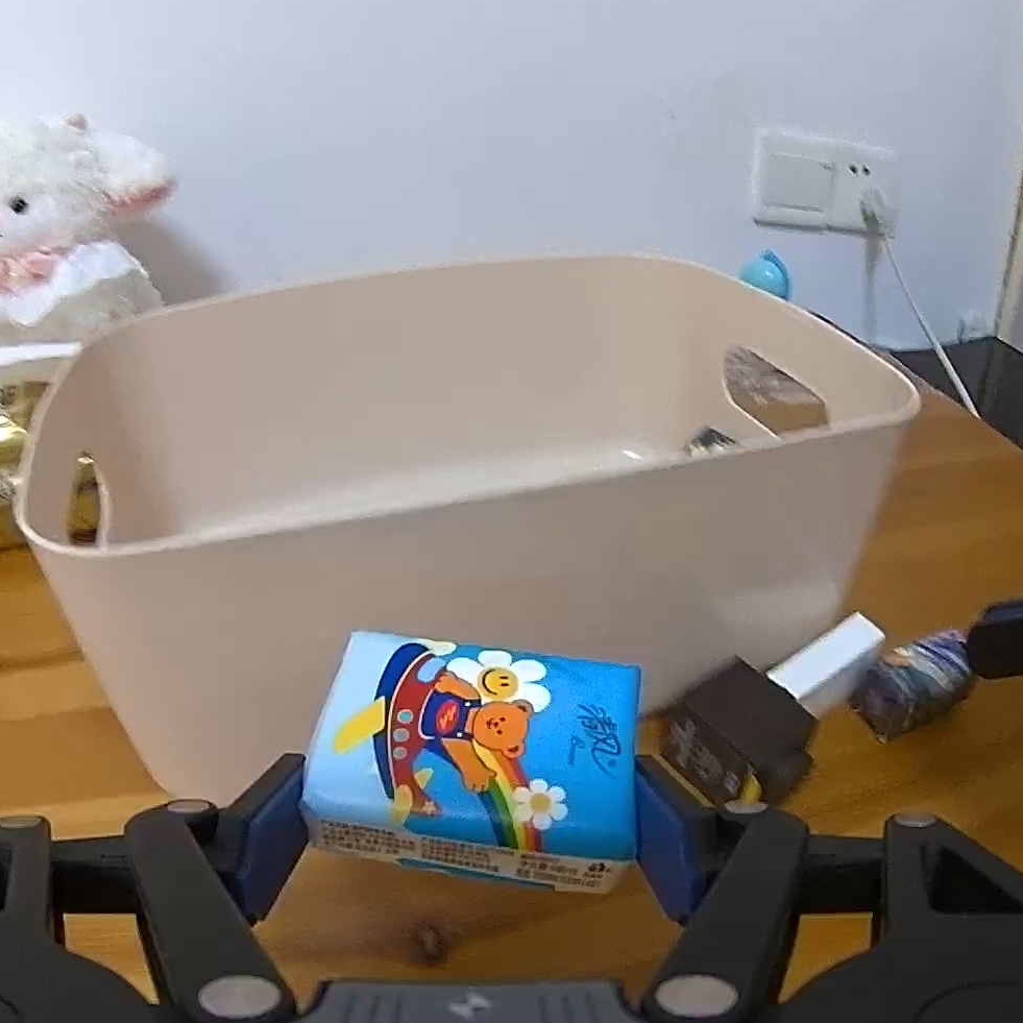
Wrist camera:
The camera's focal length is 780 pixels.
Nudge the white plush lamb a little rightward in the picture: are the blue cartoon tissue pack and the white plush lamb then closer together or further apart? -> Closer together.
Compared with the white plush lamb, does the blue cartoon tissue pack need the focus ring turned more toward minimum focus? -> Yes.
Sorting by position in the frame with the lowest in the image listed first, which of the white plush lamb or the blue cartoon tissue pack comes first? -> The blue cartoon tissue pack.
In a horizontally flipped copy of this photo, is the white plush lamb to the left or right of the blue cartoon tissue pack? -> Right.
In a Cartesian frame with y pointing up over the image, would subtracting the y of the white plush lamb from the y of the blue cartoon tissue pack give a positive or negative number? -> Negative.
